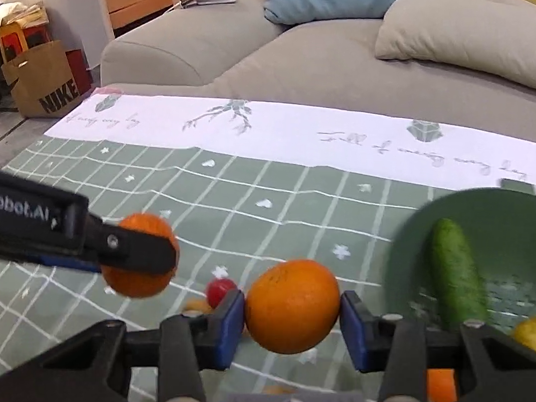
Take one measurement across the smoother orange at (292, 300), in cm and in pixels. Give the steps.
Physical span: about 3.5 cm
Opposite edges: (292, 260), (292, 353)
Span in the image = 353 - 260 = 93 px
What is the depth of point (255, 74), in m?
0.666
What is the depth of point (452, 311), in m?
0.225
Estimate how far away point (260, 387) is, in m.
0.242
